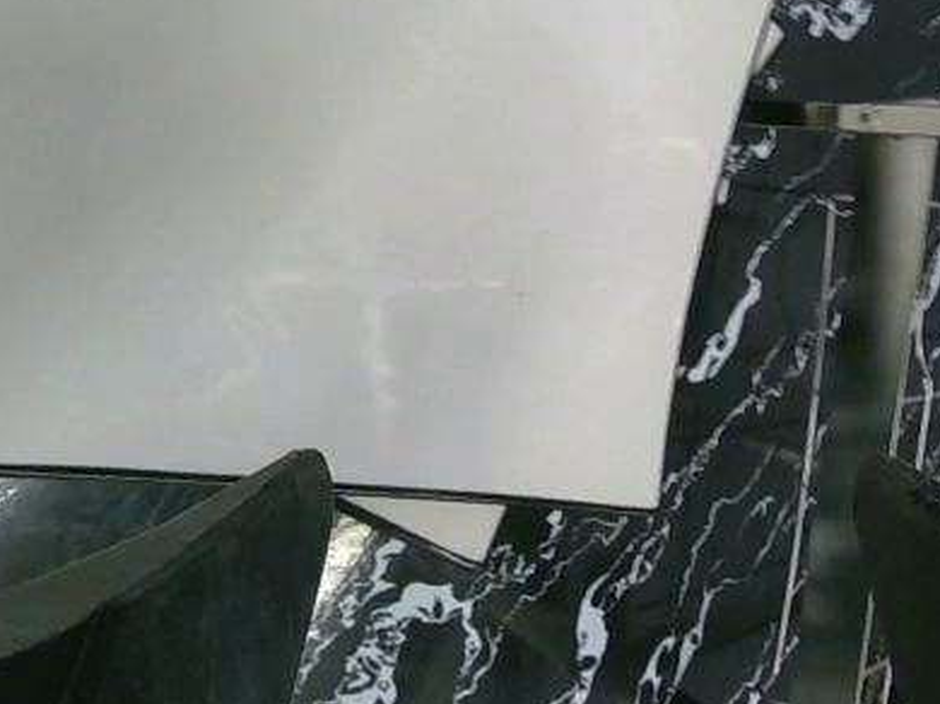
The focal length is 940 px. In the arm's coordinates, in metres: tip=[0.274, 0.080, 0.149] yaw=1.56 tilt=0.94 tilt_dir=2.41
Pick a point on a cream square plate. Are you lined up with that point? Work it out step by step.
Cream square plate: pixel (321, 143)
Going straight down, the gripper lands at: (269, 329)
Error right in the image ≈ 0.016 m
Error up in the image ≈ 0.047 m
Image right, in the arm's axes = (cos(yaw), sin(yaw)) = (cos(1.56), sin(1.56)) = (0.011, 1.000)
Image up, in the arm's axes = (-sin(yaw), cos(yaw)) = (-1.000, 0.011)
Move = error right × image right + error up × image up = 0.016 × (0.011, 1.000) + 0.047 × (-1.000, 0.011) = (-0.047, 0.017) m
Goal = tip + move = (0.274, 0.080) + (-0.047, 0.017) = (0.227, 0.097) m
Distance to move = √((-0.047)² + 0.017²) = 0.050 m
Lined up (within 0.02 m)? 0.050 ≥ 0.02, so no
